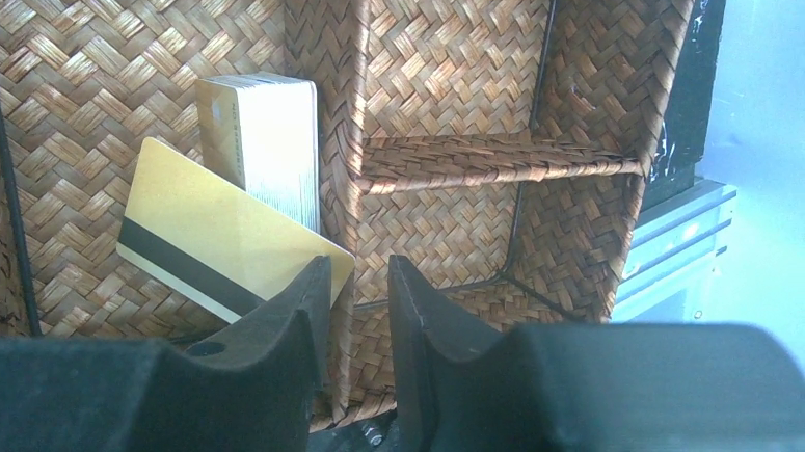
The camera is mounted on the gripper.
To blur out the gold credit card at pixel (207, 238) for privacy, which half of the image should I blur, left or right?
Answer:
left
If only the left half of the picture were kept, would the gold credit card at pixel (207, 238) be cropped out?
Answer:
no
